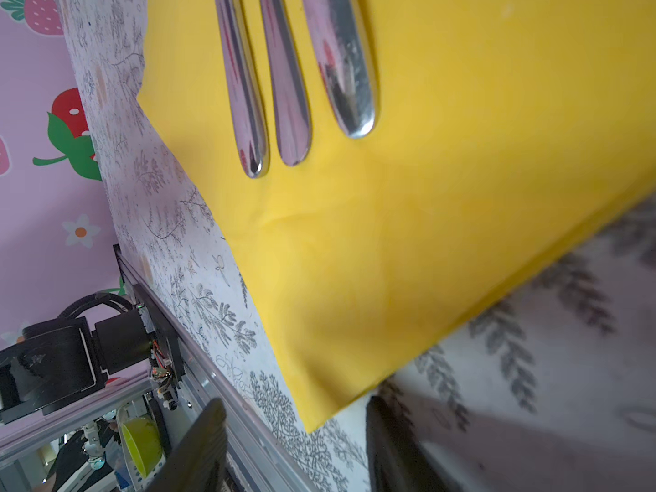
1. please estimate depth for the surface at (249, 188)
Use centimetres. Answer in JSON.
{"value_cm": 11.8}
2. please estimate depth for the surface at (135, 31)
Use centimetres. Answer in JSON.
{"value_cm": 18.5}
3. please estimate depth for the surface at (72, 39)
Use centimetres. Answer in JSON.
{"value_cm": 39.3}
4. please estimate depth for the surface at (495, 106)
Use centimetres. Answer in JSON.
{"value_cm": 5.3}
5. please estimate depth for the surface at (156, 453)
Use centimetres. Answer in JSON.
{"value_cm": 60.1}
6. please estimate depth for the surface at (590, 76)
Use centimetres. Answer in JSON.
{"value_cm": 4.4}
